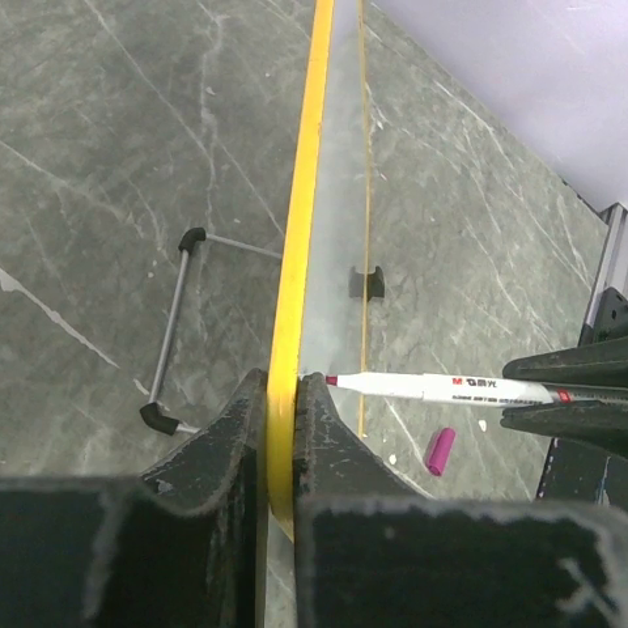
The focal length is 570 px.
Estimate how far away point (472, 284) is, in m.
0.570
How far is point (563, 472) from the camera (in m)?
0.511
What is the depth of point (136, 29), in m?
0.501
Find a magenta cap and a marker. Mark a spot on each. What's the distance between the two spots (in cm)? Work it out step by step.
Magenta cap: pixel (442, 441), depth ~ 45.8 cm
Marker: pixel (442, 389), depth ~ 19.1 cm
Gap across the image ~ 9.8 cm
Depth gap = 45.8 - 19.1 = 26.7 cm
Distance = sqrt(gap across the image**2 + depth gap**2) = sqrt(9.8**2 + 26.7**2) = 28.4 cm
